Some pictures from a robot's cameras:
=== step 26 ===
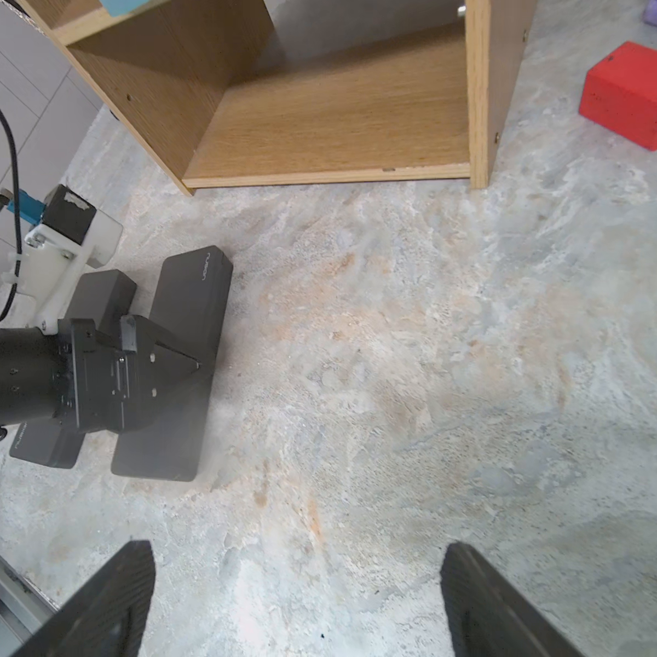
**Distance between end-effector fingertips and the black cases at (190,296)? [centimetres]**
My estimate: 28 centimetres.

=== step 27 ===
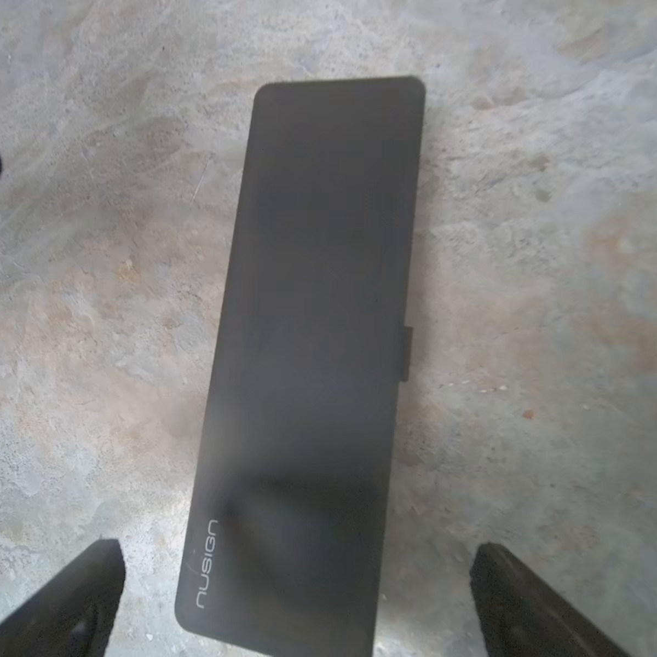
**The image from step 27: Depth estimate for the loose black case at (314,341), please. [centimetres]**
The depth is 14 centimetres.

